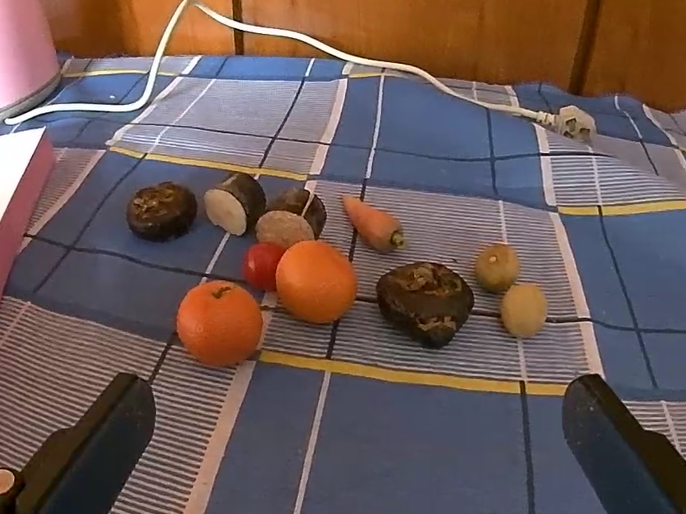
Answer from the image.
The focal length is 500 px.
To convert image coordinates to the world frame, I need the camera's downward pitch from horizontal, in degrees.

42

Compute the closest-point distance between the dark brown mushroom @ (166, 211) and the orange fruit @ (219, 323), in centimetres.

7.7

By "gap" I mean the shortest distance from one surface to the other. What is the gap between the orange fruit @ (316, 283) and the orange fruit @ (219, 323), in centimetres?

1.8

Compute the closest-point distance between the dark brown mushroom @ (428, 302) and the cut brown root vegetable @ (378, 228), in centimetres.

3.6

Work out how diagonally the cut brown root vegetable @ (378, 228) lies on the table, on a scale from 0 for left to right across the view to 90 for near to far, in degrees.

60

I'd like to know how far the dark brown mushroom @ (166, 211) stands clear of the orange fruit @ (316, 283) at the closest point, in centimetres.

8.0

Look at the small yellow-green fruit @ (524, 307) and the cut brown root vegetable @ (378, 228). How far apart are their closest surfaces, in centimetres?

6.7

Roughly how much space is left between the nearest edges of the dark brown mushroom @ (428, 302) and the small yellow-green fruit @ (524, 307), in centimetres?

1.7

